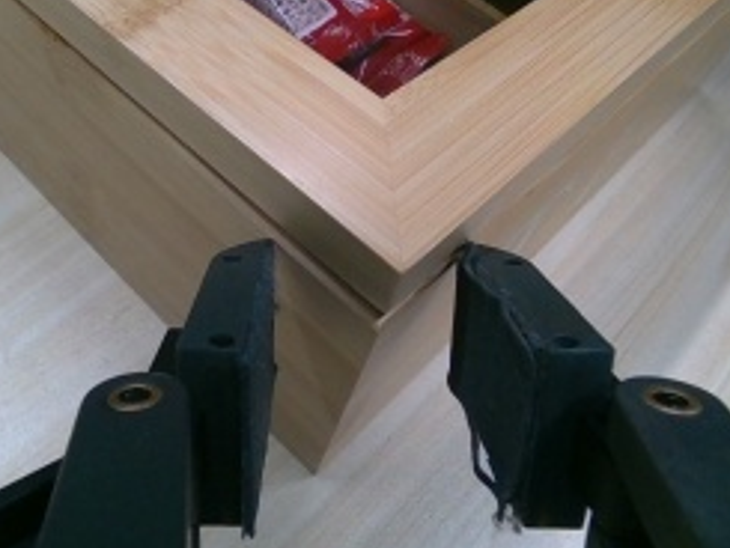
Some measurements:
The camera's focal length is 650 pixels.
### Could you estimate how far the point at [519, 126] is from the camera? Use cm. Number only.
9.4

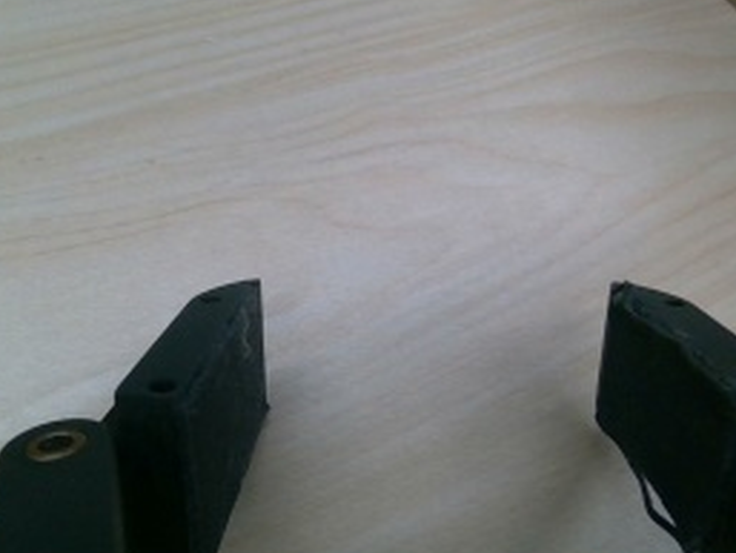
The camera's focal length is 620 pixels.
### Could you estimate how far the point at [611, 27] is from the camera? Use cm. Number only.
16.2

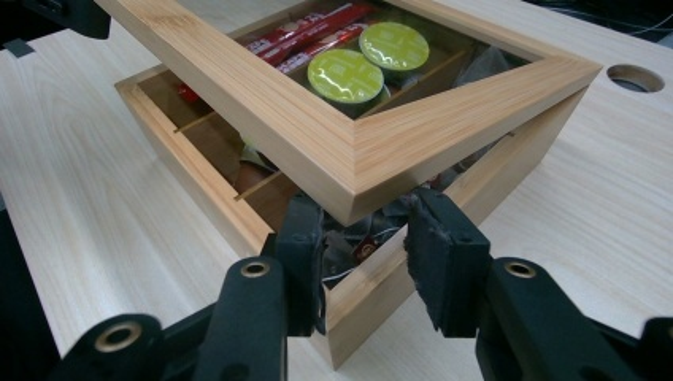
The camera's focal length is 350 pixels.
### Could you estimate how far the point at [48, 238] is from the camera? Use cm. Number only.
25.0

